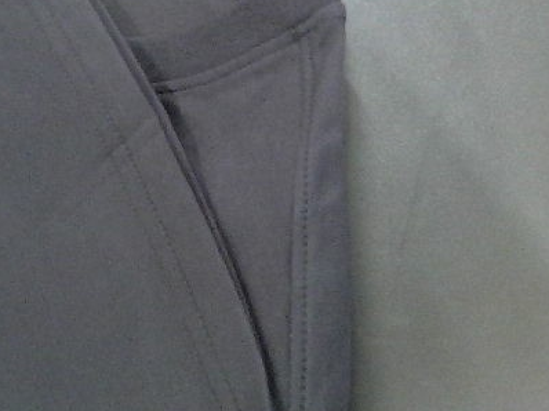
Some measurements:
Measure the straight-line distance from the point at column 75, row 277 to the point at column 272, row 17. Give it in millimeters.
Around 114 millimeters.
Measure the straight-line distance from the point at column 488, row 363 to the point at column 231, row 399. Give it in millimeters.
Around 80 millimeters.
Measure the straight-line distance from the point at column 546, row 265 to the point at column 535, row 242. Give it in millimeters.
Around 8 millimeters.
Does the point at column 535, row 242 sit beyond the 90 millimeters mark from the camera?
yes
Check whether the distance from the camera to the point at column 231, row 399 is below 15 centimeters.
no
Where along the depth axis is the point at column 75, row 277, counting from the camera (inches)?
The camera is 8.8 inches from the point at column 75, row 277.
